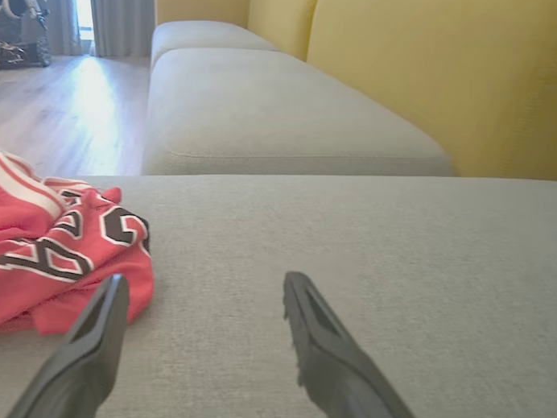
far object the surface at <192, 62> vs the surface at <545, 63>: The surface at <192, 62>
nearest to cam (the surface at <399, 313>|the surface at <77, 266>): The surface at <77, 266>
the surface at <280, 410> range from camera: 21.4 cm
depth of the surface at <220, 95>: 88.8 cm
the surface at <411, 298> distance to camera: 30.9 cm
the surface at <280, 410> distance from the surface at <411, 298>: 14.3 cm
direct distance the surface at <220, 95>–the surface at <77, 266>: 72.1 cm
